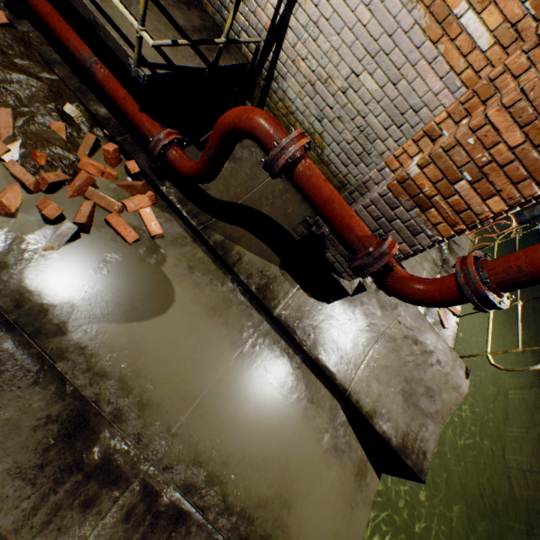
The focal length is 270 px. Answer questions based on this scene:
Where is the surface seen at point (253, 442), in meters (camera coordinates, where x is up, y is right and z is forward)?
(-1.60, -0.15, 2.51)

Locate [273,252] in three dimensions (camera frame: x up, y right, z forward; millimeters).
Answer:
(210, 46, 3283)

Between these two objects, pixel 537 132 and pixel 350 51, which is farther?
pixel 350 51

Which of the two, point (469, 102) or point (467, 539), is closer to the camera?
point (469, 102)

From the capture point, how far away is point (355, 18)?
2.35 m

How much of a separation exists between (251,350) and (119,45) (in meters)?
2.95

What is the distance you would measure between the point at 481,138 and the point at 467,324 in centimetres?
1737

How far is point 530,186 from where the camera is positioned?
1.81 metres

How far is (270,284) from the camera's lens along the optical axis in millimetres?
3125

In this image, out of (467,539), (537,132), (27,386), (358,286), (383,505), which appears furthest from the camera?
(467,539)

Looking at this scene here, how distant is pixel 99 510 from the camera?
1.73m

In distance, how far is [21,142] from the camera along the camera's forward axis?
2385mm

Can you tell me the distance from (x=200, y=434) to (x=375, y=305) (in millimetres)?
2531

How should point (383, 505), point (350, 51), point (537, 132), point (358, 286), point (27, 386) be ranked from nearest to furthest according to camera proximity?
point (537, 132) → point (27, 386) → point (350, 51) → point (358, 286) → point (383, 505)

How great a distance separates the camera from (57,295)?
217cm

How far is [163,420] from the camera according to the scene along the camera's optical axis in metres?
2.21

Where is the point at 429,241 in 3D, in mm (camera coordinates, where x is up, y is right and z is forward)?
(249, 1402, 2381)

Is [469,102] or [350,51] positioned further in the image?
[350,51]

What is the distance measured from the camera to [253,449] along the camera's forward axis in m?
2.49

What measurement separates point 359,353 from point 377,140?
8.06 feet

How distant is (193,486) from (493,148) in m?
3.31

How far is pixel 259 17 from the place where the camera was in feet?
9.10

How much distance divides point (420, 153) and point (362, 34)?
3.90 ft
